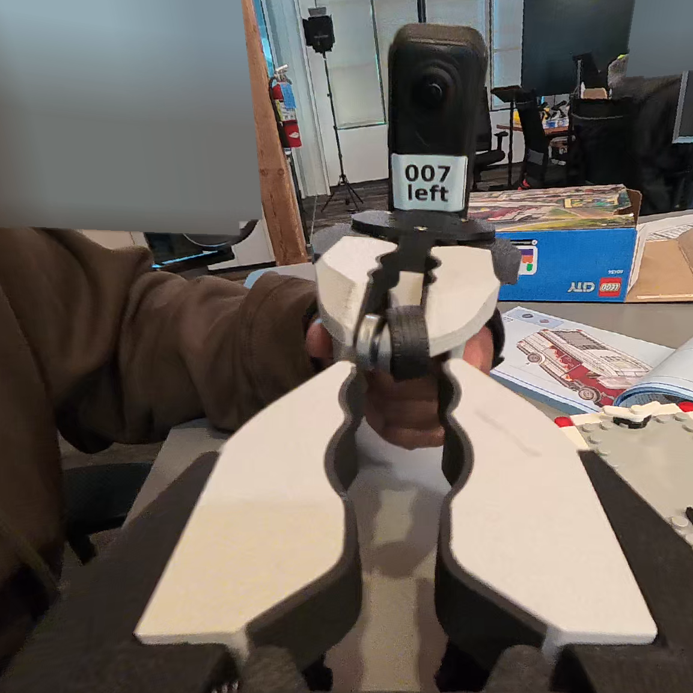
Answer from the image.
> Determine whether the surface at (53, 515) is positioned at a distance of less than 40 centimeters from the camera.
Yes.
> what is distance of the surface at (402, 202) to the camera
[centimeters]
It's about 27.7 centimeters away.
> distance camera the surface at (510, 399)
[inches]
The surface at (510, 399) sits about 4.1 inches away.
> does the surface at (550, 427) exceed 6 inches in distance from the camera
No.
